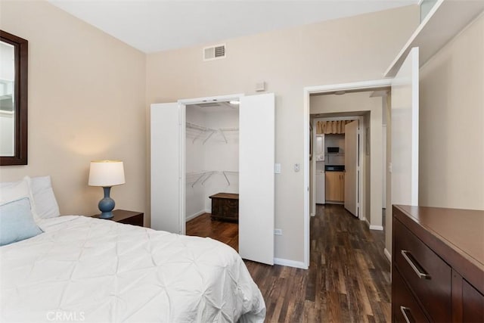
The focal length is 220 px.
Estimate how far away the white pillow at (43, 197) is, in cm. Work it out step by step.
Endpoints: (39, 176), (49, 218)
Physical size ≈ 39.0 cm
Apparent size = √((49 − 39)² + (218 − 176)²) = 43 px
Depth = focal length × physical size ÷ apparent size = 220 × 39.0 ÷ 43 = 199.5 cm
